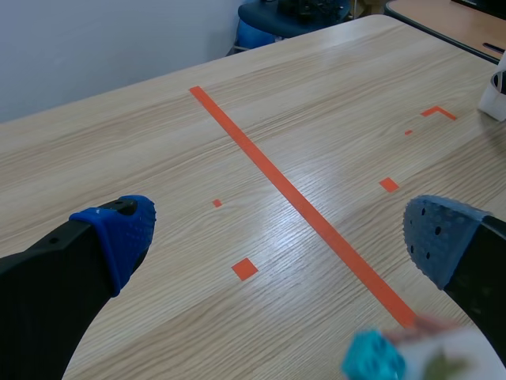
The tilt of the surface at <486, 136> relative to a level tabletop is 0 degrees.
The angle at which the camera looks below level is 54 degrees.
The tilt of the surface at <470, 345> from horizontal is 1 degree.
